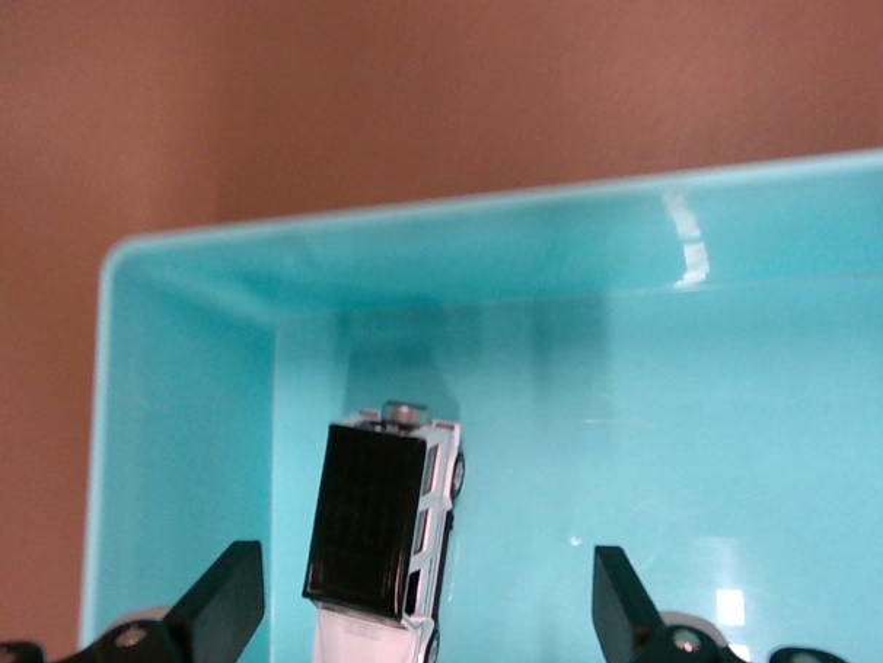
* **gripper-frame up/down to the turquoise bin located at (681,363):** Up: 0.044 m.
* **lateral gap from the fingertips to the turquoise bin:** Right: 0.106 m.
